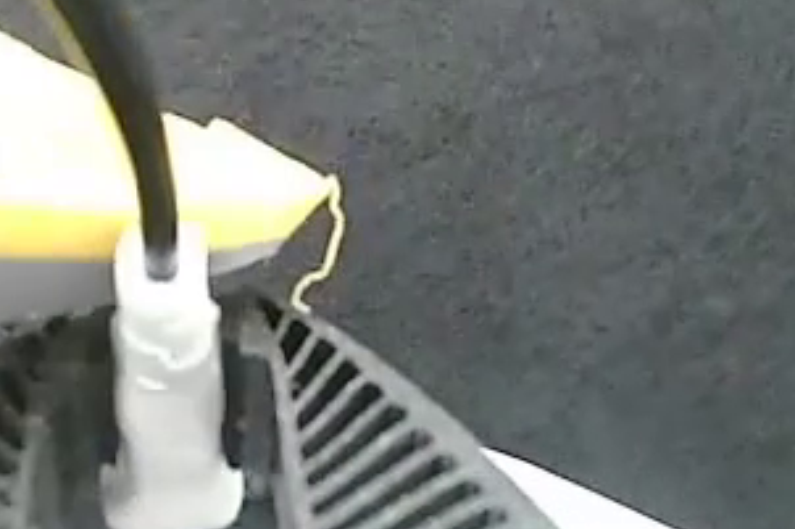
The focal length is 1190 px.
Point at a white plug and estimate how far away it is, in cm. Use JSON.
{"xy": [172, 482], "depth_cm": 12.0}
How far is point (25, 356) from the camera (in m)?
0.112
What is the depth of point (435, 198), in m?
0.228
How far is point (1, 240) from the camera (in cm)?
9.0
